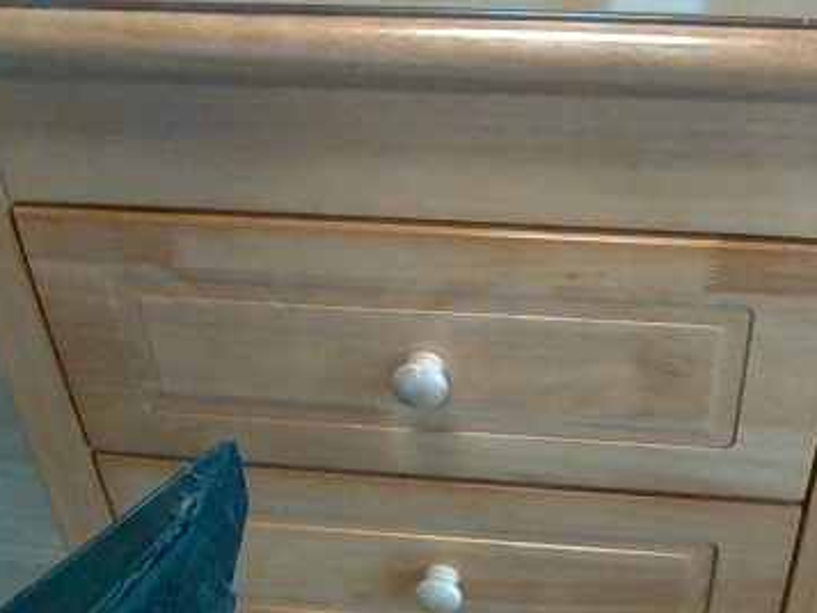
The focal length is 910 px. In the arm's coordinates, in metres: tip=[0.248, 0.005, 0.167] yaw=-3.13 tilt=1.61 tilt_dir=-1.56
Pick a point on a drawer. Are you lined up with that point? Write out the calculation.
Drawer: at (252, 355)
Going straight down, the gripper lands: below the picture
Error right in the picture ≈ -0.145 m
Error up in the picture ≈ 0.289 m
Picture right, in the arm's axes = (cos(yaw), sin(yaw)) = (cos(-3.13), sin(-3.13)) = (-1.000, -0.012)
Picture up, in the arm's axes = (-sin(yaw), cos(yaw)) = (0.012, -1.000)
Move = error right × picture right + error up × picture up = -0.145 × (-1.000, -0.012) + 0.289 × (0.012, -1.000) = (0.148, -0.287) m
Target = tip + move = (0.248, 0.005) + (0.148, -0.287) = (0.396, -0.282) m
Distance to move = √(0.148² + (-0.287)²) = 0.323 m
Lined up (within 0.02 m)? 0.323 ≥ 0.02, so no
